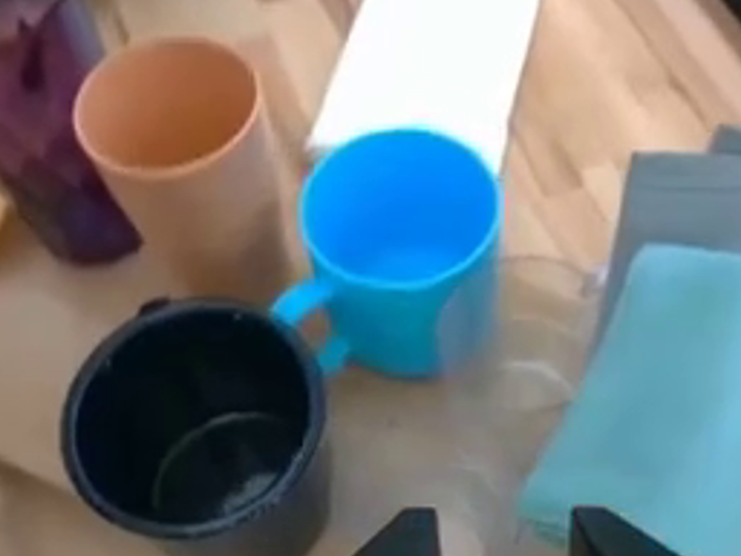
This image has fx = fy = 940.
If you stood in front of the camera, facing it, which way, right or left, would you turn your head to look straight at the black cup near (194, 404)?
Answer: Right
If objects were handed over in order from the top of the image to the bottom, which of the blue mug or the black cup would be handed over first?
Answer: The blue mug
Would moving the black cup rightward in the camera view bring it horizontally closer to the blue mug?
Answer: Yes
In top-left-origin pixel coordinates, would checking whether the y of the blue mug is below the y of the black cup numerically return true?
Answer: Yes
